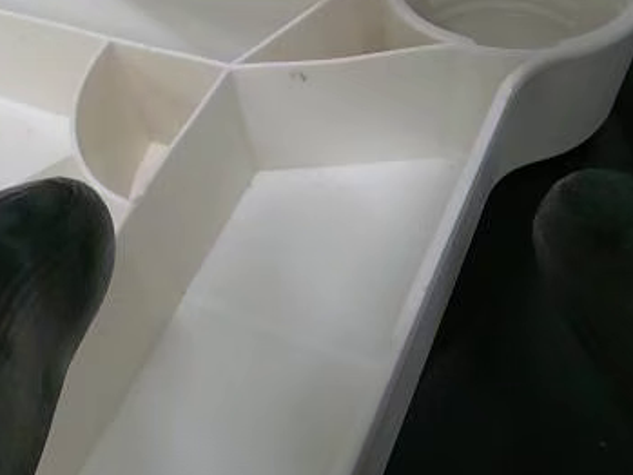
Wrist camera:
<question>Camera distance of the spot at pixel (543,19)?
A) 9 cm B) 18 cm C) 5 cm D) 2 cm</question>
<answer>B)</answer>
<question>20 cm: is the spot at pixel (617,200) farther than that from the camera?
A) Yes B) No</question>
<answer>B)</answer>
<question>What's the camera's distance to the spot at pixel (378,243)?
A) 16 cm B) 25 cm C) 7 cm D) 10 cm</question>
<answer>A)</answer>
